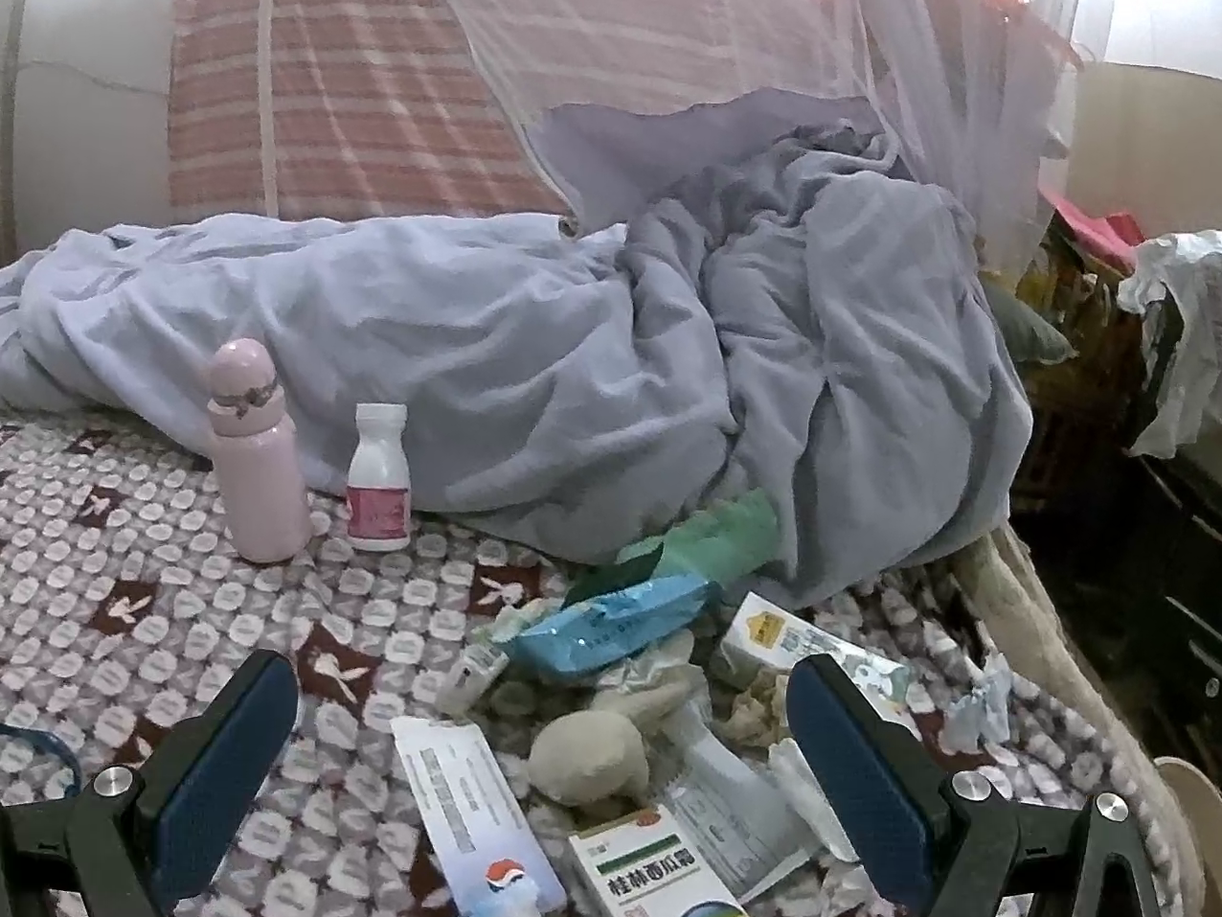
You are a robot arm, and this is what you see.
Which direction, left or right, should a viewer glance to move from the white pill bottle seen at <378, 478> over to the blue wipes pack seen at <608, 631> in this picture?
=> right
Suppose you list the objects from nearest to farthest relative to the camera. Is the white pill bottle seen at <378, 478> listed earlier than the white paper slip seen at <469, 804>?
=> no
